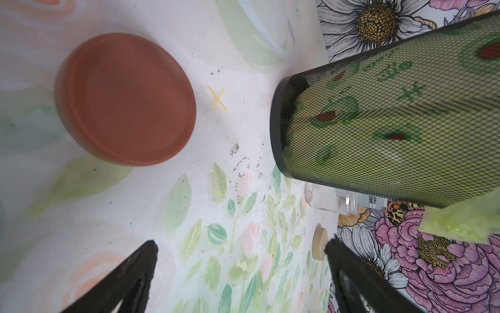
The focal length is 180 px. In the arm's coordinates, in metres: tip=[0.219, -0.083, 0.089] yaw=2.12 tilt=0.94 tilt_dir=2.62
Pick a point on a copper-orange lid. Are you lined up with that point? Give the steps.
Copper-orange lid: at (126, 99)
Where the gripper would land, going straight down: (168, 210)
Offset right in the picture: about -0.031 m
Offset up in the picture: about 0.079 m
Picture right, in the arm's axes = (cos(yaw), sin(yaw)) = (cos(2.12), sin(2.12)) = (-0.522, 0.853)
Picture up, in the arm's axes = (-sin(yaw), cos(yaw)) = (-0.853, -0.522)
Move = offset right * picture right + offset up * picture up = -0.031 * (-0.522, 0.853) + 0.079 * (-0.853, -0.522) = (-0.051, -0.068) m
Goal = tip + move = (0.219, -0.083) + (-0.051, -0.068) = (0.168, -0.151) m
Distance to move = sqrt((-0.051)^2 + (-0.068)^2) = 0.085 m
Lined up (within 0.02 m)? 0.085 >= 0.02, so no
